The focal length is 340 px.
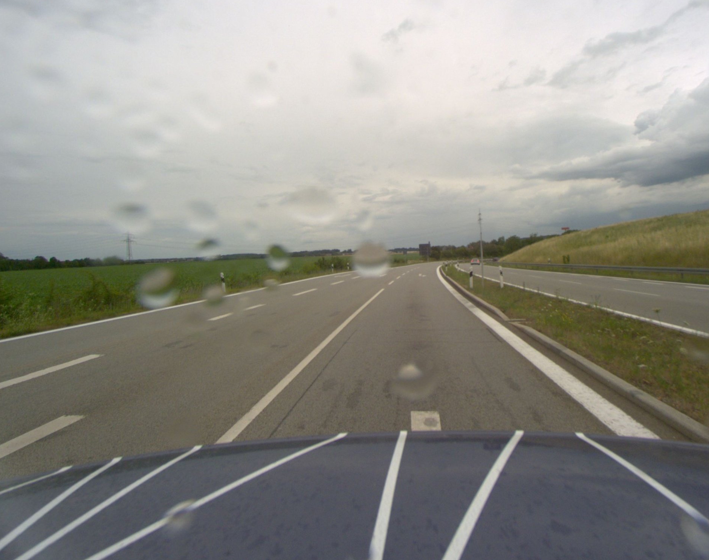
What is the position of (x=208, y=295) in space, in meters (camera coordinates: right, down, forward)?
(-6.66, 0.69, 17.46)

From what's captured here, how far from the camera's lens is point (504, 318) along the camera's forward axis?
830 centimetres

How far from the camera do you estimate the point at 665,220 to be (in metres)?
38.7

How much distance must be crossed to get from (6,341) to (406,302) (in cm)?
1040

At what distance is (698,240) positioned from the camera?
24.4m

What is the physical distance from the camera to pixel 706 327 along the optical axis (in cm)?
638

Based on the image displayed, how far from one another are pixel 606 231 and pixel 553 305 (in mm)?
50447

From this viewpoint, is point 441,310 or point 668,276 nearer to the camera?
point 441,310

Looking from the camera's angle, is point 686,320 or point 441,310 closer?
point 686,320

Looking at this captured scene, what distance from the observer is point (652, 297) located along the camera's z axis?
11.3m

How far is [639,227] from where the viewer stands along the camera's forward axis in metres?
41.1

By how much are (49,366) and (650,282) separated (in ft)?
78.8

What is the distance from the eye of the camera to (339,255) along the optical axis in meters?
47.4

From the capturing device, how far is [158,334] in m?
8.76

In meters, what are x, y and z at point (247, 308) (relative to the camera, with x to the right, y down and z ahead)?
(-3.50, 0.94, 12.40)

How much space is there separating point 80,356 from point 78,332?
3.58 meters

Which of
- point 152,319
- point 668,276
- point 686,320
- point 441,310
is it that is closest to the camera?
point 686,320

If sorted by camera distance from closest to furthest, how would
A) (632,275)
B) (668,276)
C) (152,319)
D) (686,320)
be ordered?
(686,320)
(152,319)
(668,276)
(632,275)

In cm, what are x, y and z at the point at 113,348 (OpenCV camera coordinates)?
(-459, 130, 757)

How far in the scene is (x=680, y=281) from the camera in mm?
16107

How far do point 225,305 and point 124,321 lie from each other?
3028mm

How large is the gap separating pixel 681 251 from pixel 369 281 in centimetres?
2408

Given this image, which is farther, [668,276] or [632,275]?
[632,275]
